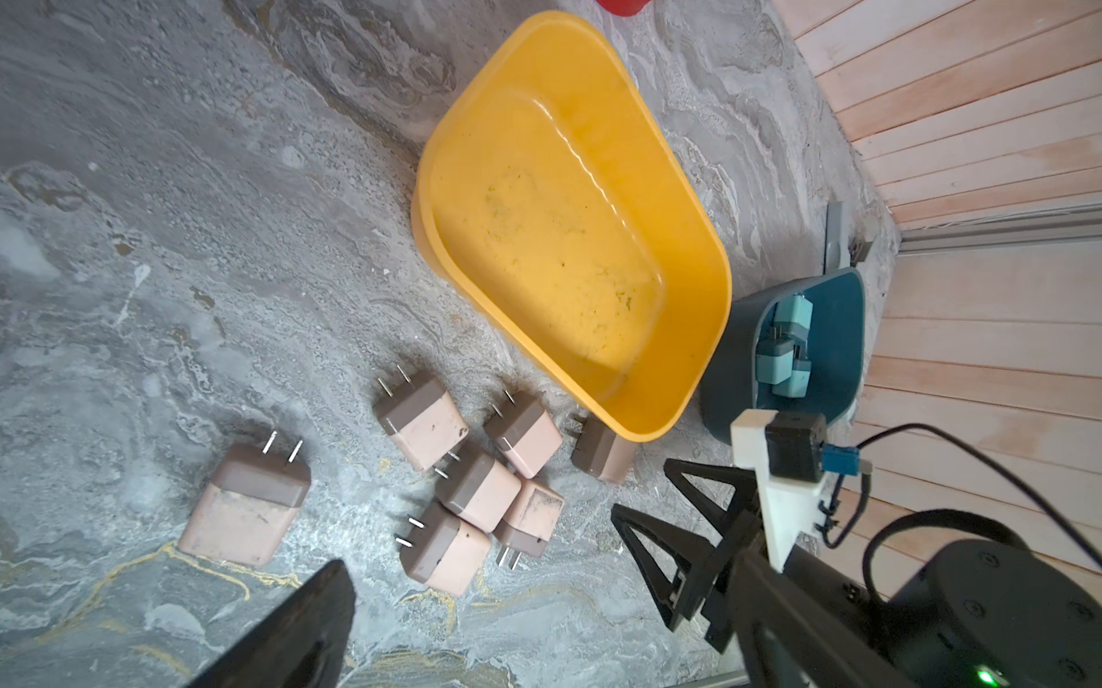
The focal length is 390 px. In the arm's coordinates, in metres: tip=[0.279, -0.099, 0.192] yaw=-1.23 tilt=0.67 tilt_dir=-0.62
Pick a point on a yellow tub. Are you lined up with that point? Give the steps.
Yellow tub: at (564, 227)
Spot straight below the gripper: (396, 422)
Gap right in the image ≈ 0.131 m
Gap up in the image ≈ 0.118 m
Image right, in the arm's axes = (cos(yaw), sin(yaw)) = (cos(-1.23), sin(-1.23)) = (0.334, -0.942)
Image up, in the arm's axes = (-sin(yaw), cos(yaw)) = (0.942, 0.334)
Move = gap right × image right + gap up × image up = 0.131 × (0.334, -0.942) + 0.118 × (0.942, 0.334) = (0.155, -0.084) m
New position = tip + move = (0.279, -0.099) + (0.155, -0.084) = (0.434, -0.183) m
Length of the move = √(0.155² + (-0.084)²) = 0.176 m
Lined up (within 0.02 m)? 0.176 ≥ 0.02, so no
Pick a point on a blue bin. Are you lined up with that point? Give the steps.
Blue bin: at (732, 393)
Spot straight below the gripper: (396, 422)
Gap right in the image ≈ 0.299 m
Gap up in the image ≈ -0.014 m, ignoring height (the point only appears above the landing spot because of the viewpoint)
Image right, in the arm's axes = (cos(yaw), sin(yaw)) = (cos(-1.23), sin(-1.23)) = (0.334, -0.942)
Image up, in the arm's axes = (-sin(yaw), cos(yaw)) = (0.942, 0.334)
Move = gap right × image right + gap up × image up = 0.299 × (0.334, -0.942) + (-0.014) × (0.942, 0.334) = (0.087, -0.286) m
New position = tip + move = (0.279, -0.099) + (0.087, -0.286) = (0.366, -0.385) m
Length of the move = √(0.087² + (-0.286)²) = 0.299 m
Lined up (within 0.02 m)? 0.299 ≥ 0.02, so no
